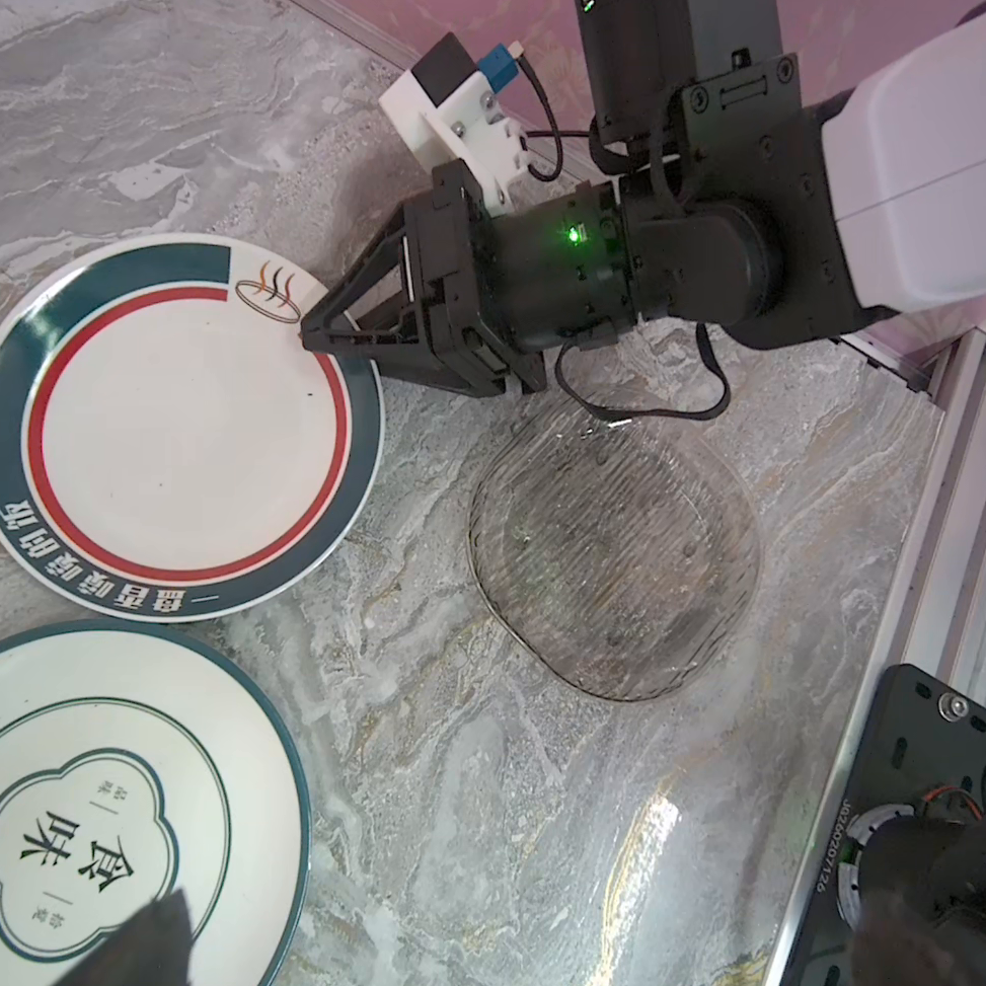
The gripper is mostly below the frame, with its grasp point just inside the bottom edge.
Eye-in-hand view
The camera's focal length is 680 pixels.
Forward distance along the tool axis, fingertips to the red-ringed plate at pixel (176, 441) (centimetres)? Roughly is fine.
26

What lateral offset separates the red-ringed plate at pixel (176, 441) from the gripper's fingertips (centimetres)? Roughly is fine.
left 16

